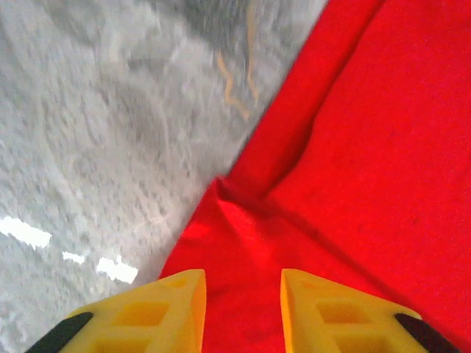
In the gripper's own frame, what is the left/right and up/down move toward the red cloth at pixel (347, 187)? I need it in mm. Number only. Count left and up as positive.
[-53, 3]
What advance is still needed to bring the fingertips level with the red cloth? I need it in mm. Number only.
62
